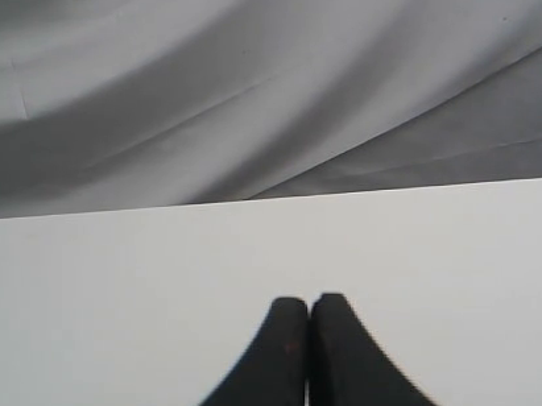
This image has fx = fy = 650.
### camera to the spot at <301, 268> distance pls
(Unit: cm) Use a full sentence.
From where the picture was taken, the spot at <301, 268> is about 52.7 cm away.

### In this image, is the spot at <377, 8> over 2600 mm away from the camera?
No.

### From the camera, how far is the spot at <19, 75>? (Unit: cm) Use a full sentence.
The distance between the lens and the spot at <19, 75> is 112.2 cm.

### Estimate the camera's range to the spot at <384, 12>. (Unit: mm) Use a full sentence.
In this image, the depth of the spot at <384, 12> is roughly 1050 mm.

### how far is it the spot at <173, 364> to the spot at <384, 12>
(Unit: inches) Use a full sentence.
A straight line from the spot at <173, 364> to the spot at <384, 12> would be 30.6 in long.

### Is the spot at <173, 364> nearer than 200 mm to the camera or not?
No.

